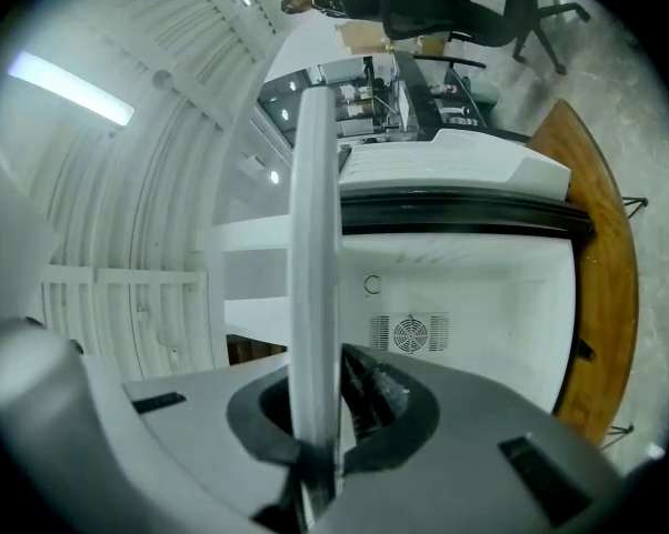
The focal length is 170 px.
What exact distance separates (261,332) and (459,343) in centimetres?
163.0

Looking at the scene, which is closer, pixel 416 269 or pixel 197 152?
pixel 416 269

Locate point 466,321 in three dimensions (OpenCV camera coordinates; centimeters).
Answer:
(34.0, 14.1, 35.7)

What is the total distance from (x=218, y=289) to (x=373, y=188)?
1.904m

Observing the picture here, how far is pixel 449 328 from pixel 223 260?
1.948m

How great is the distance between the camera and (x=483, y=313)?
1.142ft

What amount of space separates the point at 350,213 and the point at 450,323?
15.12 inches

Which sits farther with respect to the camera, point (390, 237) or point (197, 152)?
point (197, 152)

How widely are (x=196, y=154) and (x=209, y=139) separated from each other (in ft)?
1.069

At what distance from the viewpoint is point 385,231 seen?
20.8 centimetres

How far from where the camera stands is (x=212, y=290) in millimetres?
1498

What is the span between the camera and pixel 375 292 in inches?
16.47

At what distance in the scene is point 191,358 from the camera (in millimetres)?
1376

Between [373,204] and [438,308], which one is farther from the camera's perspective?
[438,308]

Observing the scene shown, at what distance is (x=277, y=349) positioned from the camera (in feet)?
7.326

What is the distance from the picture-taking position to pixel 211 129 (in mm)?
1471

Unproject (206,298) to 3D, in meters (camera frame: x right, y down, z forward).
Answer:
(-1.286, 0.312, 1.432)

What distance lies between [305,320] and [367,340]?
15.79 inches

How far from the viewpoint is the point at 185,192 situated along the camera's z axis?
1338mm

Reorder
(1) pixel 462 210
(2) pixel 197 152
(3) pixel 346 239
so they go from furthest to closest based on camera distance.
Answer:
(2) pixel 197 152
(3) pixel 346 239
(1) pixel 462 210

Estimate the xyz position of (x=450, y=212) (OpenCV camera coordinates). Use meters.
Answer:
(0.136, -0.064, 0.169)

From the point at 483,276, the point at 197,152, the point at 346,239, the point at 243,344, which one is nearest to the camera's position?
the point at 346,239

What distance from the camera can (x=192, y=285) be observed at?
1431mm
